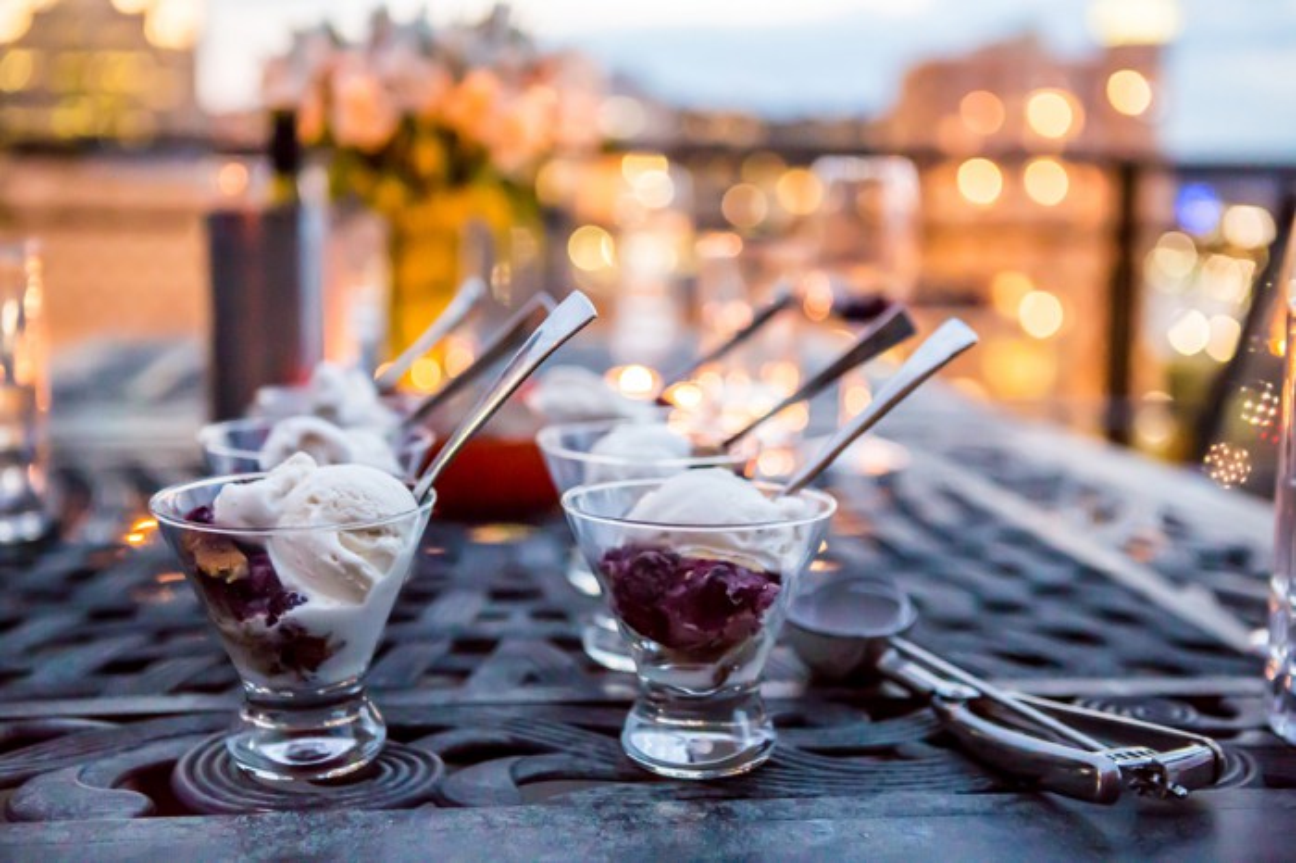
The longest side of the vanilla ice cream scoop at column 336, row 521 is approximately 7.0 centimetres.
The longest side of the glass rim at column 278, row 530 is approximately 10.0 centimetres.
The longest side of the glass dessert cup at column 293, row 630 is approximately 11.3 centimetres.
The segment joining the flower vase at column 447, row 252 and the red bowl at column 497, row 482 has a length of 40.8 centimetres.
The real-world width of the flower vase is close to 15.9 centimetres.
